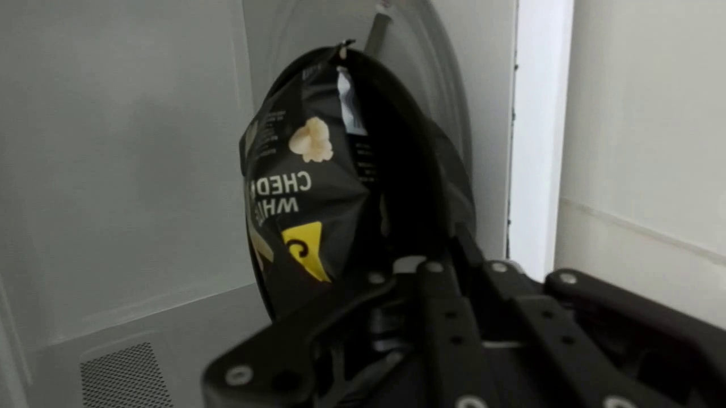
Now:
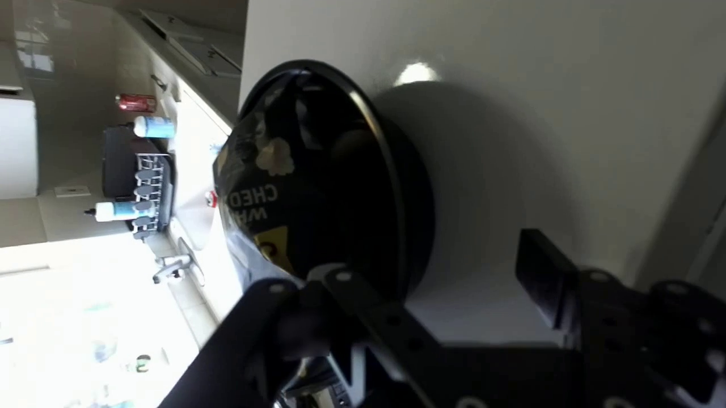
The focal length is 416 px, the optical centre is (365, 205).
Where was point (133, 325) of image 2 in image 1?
out of view
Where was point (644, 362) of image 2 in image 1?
on the gripper
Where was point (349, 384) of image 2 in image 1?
on the gripper
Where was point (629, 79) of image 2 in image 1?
out of view
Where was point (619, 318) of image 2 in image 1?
on the gripper
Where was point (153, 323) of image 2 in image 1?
out of view
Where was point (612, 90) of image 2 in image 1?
out of view
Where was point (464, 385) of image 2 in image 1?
on the gripper
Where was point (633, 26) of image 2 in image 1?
out of view
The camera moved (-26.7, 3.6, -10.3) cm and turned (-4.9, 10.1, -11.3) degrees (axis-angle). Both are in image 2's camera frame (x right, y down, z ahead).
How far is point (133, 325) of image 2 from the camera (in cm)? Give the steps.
Same point in image 1: out of view, so can't triangulate
Estimated depth ≈ 147.3 cm
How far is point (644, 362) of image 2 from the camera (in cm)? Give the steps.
Same point in image 1: it moves with the camera, so can't triangulate
Estimated depth ≈ 8.3 cm
